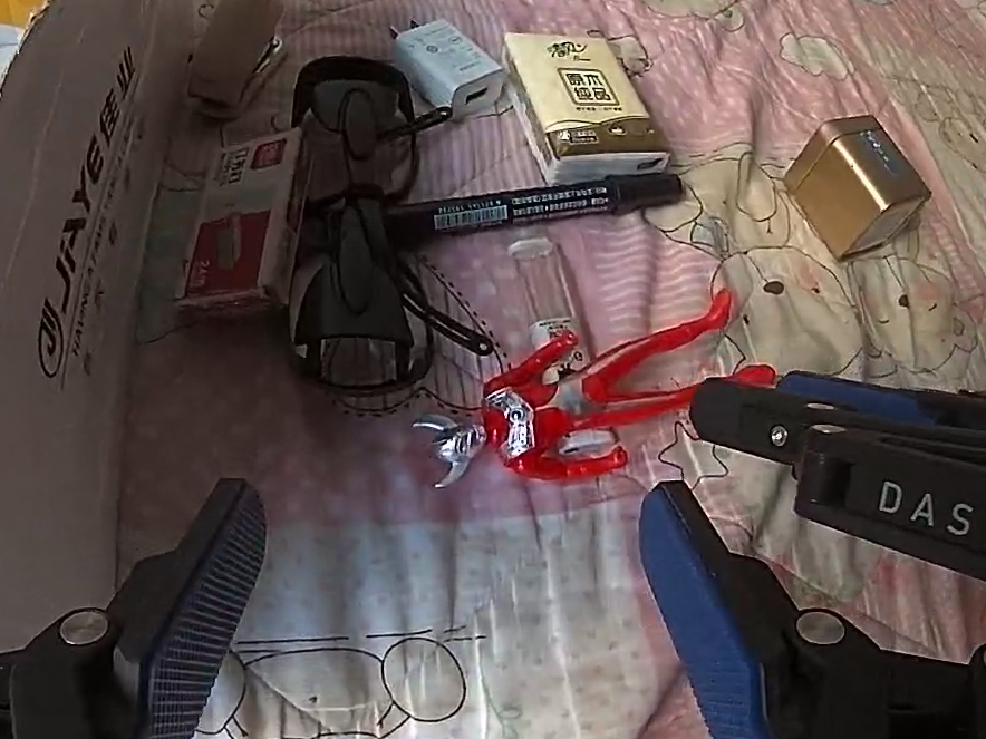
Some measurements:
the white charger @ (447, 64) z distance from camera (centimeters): 28.3
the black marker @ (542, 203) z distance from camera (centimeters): 26.5
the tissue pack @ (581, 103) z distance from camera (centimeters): 27.7
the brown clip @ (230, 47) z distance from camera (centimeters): 25.8
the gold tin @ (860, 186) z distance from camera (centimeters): 26.8
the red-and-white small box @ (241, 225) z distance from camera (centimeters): 22.7
